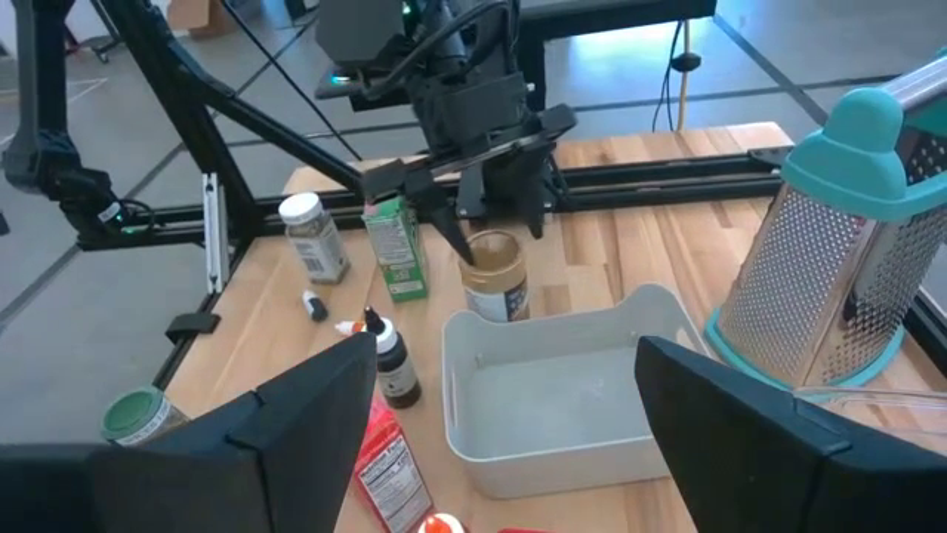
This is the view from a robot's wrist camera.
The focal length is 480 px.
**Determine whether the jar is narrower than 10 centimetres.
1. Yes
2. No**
1

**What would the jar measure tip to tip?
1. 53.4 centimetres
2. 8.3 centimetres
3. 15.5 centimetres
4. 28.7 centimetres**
2

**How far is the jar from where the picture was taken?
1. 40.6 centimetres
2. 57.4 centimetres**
1

